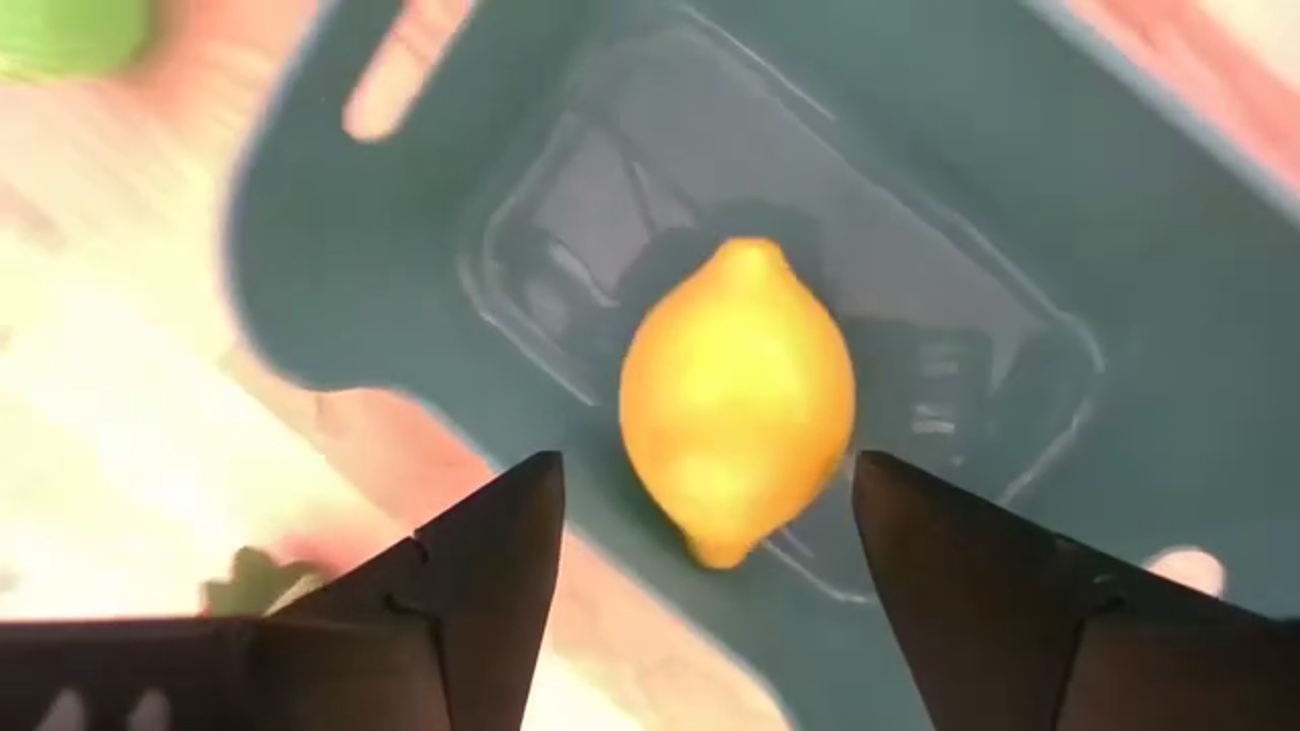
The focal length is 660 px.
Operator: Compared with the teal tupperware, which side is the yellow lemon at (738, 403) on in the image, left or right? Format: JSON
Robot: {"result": "left"}
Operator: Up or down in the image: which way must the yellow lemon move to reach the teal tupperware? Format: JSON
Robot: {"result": "up"}
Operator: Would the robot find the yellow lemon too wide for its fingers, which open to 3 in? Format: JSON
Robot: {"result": false}
